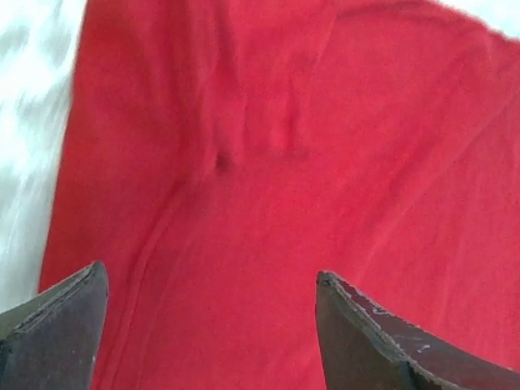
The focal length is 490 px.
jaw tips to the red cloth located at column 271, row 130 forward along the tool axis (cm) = 18.0
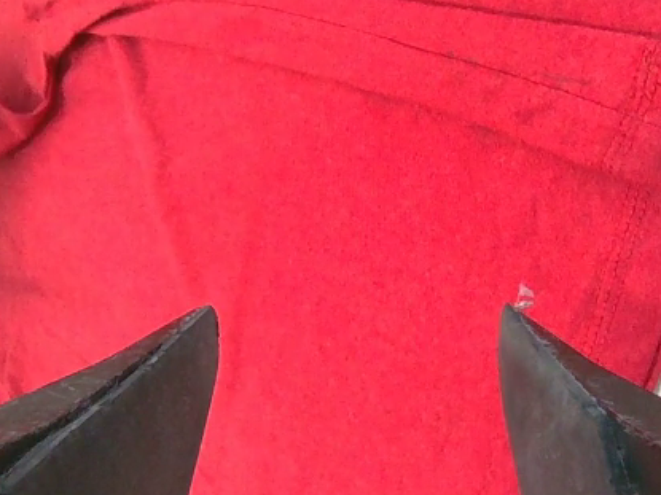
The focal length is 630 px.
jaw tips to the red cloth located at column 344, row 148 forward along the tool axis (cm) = 13.2
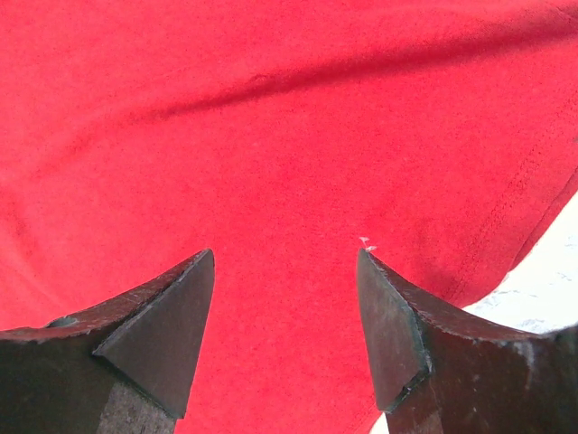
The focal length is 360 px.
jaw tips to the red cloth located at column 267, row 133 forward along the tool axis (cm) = 12.0
